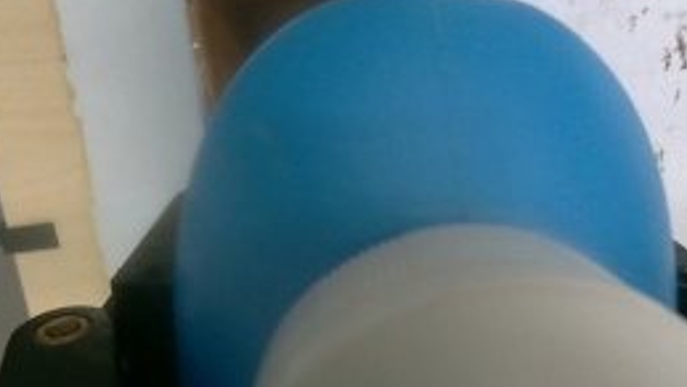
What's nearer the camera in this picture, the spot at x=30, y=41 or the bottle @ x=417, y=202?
The bottle @ x=417, y=202.
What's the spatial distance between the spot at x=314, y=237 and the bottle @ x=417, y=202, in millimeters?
15 mm.
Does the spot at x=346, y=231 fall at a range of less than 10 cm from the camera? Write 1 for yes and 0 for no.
1
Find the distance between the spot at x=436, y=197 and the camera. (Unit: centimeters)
8.0 cm.
